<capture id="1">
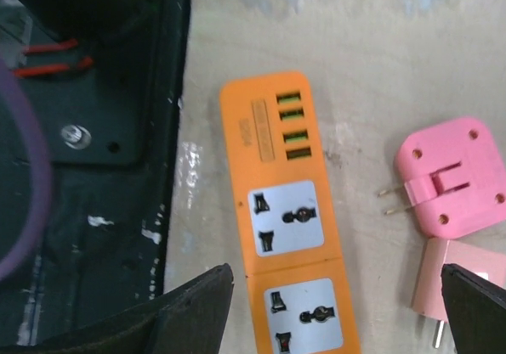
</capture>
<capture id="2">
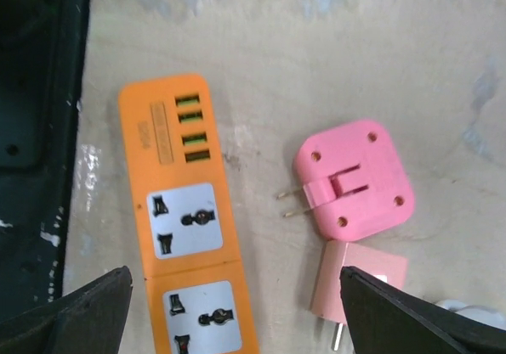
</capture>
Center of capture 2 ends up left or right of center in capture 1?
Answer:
right
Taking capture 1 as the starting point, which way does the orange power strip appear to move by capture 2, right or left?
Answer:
left
